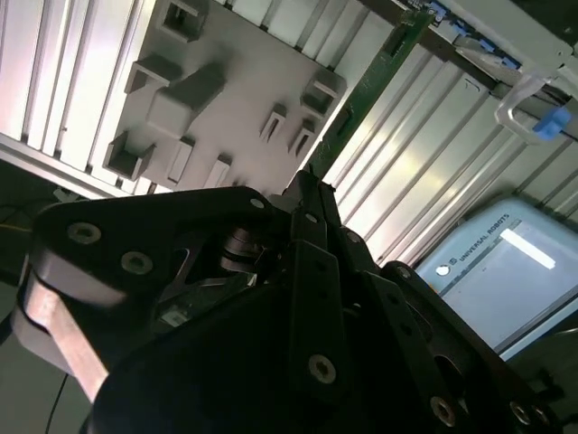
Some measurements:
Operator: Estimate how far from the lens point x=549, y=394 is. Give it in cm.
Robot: It's about 202.5 centimeters away.
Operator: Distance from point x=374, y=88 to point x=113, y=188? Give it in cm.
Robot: roughly 40.1 centimeters
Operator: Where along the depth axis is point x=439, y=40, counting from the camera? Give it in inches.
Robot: The depth is 13.6 inches.
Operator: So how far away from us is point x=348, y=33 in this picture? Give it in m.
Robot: Roughly 0.358 meters from the viewpoint.
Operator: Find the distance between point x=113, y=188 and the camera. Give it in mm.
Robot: It's 462 millimeters away.
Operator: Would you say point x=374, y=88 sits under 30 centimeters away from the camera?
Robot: yes
